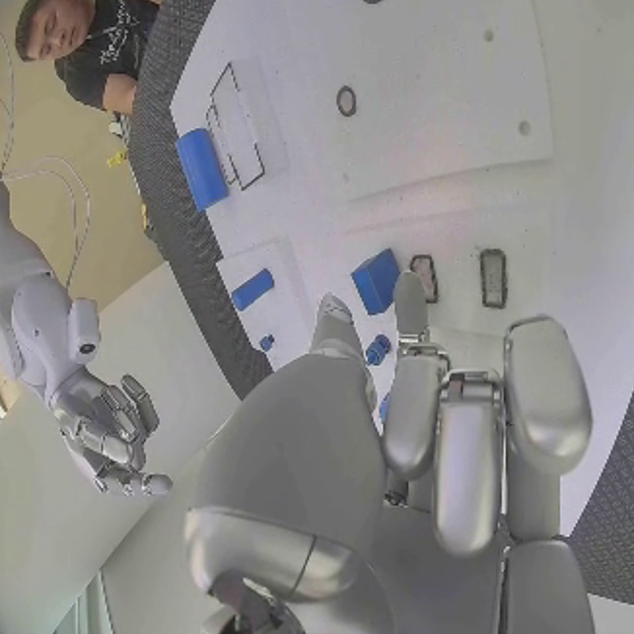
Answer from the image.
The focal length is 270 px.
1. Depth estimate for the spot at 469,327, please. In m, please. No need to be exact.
Somewhere near 0.12 m.
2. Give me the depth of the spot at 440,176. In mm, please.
I'd estimate 103 mm.
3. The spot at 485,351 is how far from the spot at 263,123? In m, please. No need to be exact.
Just about 0.17 m.
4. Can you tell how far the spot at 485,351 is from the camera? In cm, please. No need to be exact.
Looks like 12 cm.
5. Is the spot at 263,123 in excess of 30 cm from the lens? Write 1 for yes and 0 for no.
0
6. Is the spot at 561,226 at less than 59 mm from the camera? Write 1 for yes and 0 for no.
0
